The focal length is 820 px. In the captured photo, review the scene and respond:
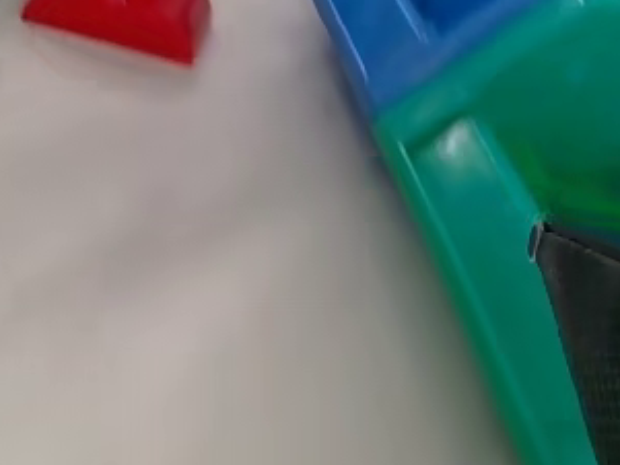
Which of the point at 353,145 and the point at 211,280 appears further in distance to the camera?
the point at 353,145

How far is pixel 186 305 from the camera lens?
0.211 metres

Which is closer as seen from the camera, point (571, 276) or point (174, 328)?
point (571, 276)

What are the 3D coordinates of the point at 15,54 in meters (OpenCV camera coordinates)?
(-0.098, -0.060, 0.261)

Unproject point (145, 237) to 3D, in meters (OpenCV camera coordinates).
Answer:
(-0.046, 0.001, 0.223)

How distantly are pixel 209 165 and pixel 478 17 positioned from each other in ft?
0.292

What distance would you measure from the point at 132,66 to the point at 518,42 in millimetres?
127

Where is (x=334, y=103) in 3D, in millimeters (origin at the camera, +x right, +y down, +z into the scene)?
(8, -45, 285)

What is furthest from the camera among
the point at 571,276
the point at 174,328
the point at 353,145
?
the point at 353,145

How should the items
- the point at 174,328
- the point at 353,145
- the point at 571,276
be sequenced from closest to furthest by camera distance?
the point at 571,276, the point at 174,328, the point at 353,145

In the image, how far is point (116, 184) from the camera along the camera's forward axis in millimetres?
234

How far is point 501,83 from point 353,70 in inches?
1.90

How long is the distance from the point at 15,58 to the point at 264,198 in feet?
0.320

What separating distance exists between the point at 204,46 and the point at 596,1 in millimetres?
135

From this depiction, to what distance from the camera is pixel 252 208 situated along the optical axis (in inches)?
9.45

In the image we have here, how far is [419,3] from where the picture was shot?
308mm

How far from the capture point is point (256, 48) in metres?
0.297

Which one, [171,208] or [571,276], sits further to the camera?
[171,208]

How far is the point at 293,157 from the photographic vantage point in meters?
0.260

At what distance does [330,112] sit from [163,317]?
0.349 ft

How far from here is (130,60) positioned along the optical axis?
0.901 ft

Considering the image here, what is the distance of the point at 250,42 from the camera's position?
298 mm

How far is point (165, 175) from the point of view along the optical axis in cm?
24.1
